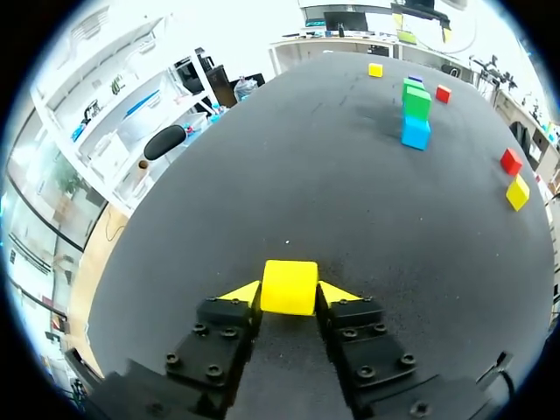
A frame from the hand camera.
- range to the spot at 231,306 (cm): 8
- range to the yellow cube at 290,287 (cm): 9
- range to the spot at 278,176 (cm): 18
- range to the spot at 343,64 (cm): 40
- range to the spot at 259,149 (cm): 21
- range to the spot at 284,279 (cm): 9
